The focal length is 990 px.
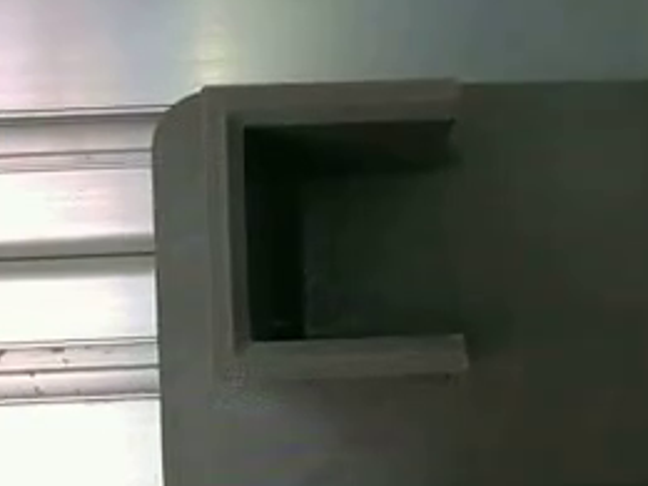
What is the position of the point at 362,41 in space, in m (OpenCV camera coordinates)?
(0.007, -0.035, 0.174)

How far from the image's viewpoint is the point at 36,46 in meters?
0.177

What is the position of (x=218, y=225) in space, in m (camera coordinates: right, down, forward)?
(-0.013, -0.002, 0.128)

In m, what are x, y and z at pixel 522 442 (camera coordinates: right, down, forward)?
(0.033, 0.033, 0.161)

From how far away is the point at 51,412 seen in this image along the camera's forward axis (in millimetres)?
171

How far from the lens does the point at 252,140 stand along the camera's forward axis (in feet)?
0.445

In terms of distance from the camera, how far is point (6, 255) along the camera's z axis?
17.6cm

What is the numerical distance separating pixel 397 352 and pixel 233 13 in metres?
0.077

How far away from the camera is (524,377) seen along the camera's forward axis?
0.162 m

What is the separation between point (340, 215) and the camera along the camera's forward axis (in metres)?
0.166

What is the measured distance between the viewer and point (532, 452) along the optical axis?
0.161 metres

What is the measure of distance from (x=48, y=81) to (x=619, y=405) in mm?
112

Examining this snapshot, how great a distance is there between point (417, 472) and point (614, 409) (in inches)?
1.37

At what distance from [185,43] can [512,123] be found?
0.190 ft

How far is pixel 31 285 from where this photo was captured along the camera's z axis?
0.174 meters

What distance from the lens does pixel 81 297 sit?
0.570 feet

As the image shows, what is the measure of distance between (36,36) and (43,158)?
2.1cm

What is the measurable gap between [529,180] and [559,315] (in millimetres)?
23
